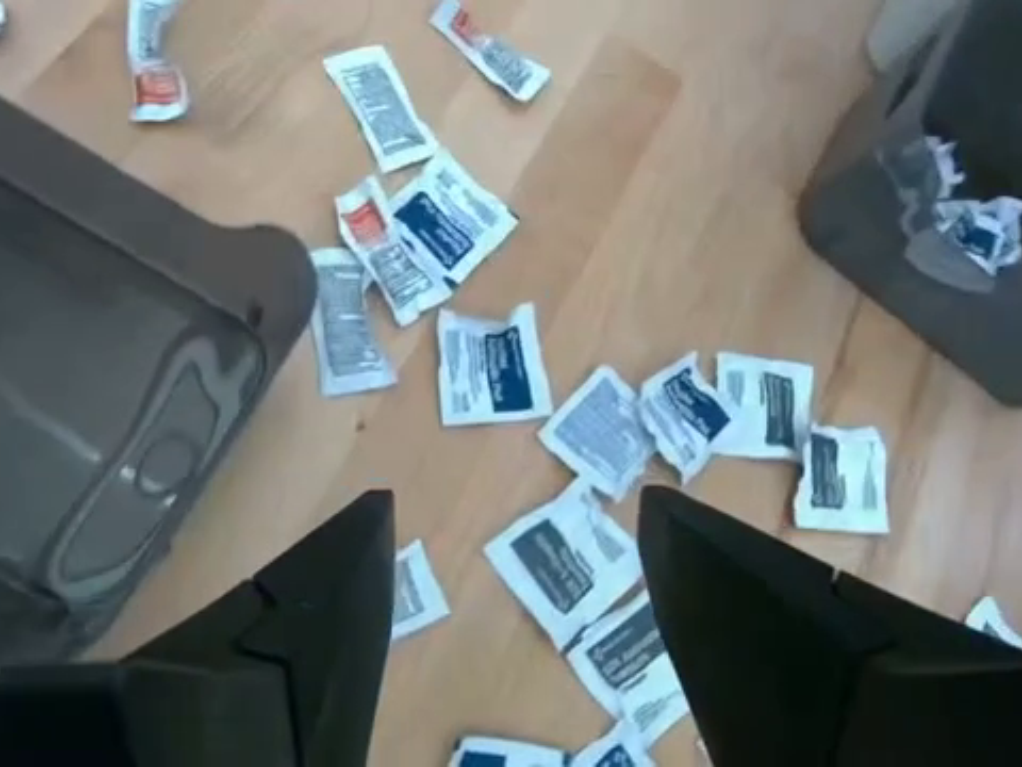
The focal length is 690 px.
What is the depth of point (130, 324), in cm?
26.0
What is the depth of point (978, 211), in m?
0.384
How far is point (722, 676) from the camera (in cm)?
8.0
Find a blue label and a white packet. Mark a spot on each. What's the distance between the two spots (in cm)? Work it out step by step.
Blue label: pixel (422, 216), depth: about 30.4 cm
White packet: pixel (403, 141), depth: about 31.1 cm
Gap in the image plane: about 3.7 cm
Depth gap = 31.1 - 30.4 = 0.7 cm
Straight-line distance = sqrt(gap in the image plane^2 + depth gap^2) = sqrt(3.7^2 + 0.7^2) = 3.8 cm
